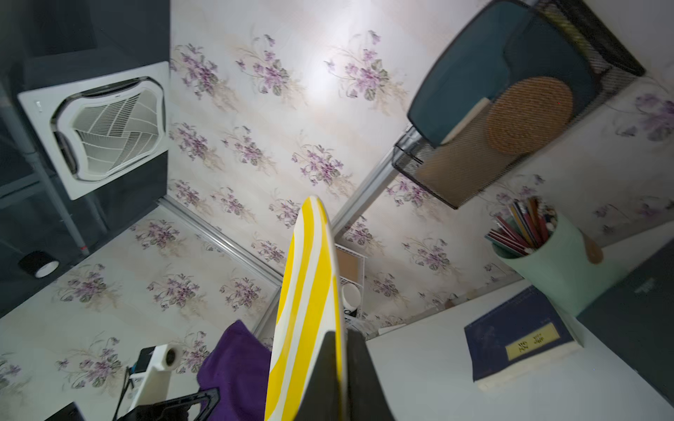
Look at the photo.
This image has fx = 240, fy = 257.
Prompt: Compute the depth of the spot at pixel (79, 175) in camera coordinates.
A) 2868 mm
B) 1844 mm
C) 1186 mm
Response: B

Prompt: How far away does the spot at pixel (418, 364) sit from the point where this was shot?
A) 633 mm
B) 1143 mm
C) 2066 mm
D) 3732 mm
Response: A

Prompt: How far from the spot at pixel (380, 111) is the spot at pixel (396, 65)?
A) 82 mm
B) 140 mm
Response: A

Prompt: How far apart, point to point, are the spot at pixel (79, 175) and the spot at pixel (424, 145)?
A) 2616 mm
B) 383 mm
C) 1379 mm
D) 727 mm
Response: A

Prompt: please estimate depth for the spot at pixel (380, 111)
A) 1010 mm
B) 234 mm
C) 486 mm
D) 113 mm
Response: C

